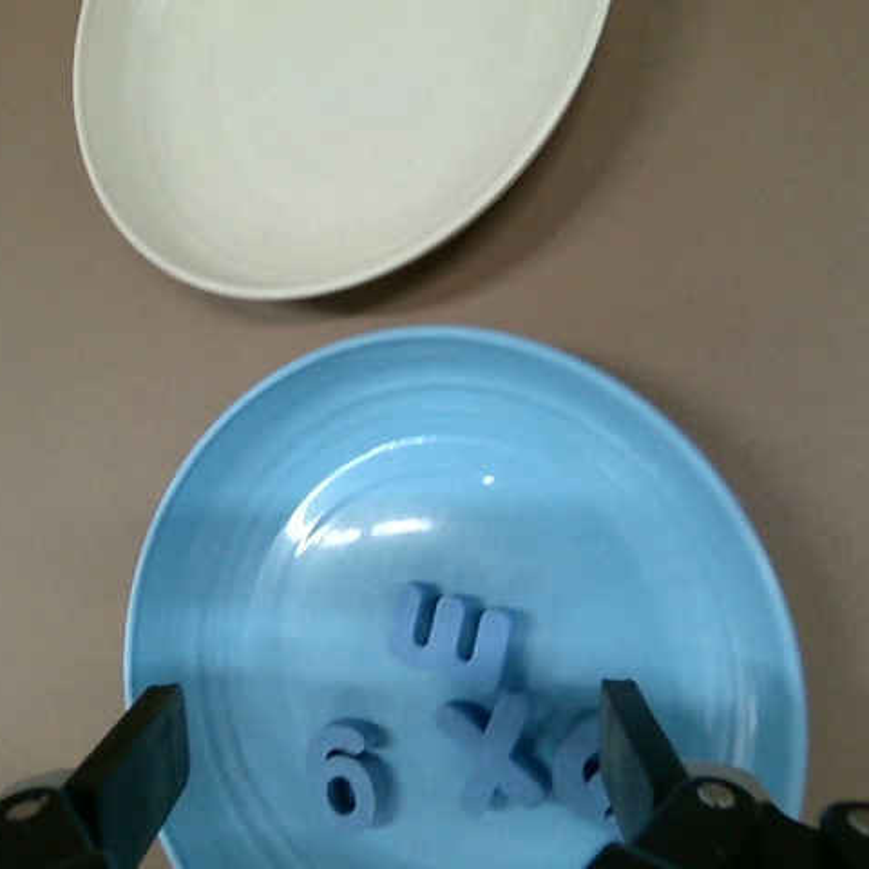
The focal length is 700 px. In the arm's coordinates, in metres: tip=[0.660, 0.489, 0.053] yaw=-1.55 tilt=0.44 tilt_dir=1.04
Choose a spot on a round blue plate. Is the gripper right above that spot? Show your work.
Round blue plate: at (469, 462)
Spot straight below the gripper: (458, 656)
Offset right in the picture: about 0.003 m
Offset up in the picture: about 0.057 m
Picture right, in the arm's axes = (cos(yaw), sin(yaw)) = (cos(-1.55), sin(-1.55)) = (0.021, -1.000)
Picture up, in the arm's axes = (-sin(yaw), cos(yaw)) = (1.000, 0.021)
Move = offset right * picture right + offset up * picture up = 0.003 * (0.021, -1.000) + 0.057 * (1.000, 0.021) = (0.057, -0.002) m
New position = tip + move = (0.660, 0.489) + (0.057, -0.002) = (0.717, 0.487) m
Length of the move = sqrt(0.057^2 + (-0.002)^2) = 0.057 m
Lined up (within 0.02 m)? 0.057 >= 0.02, so no
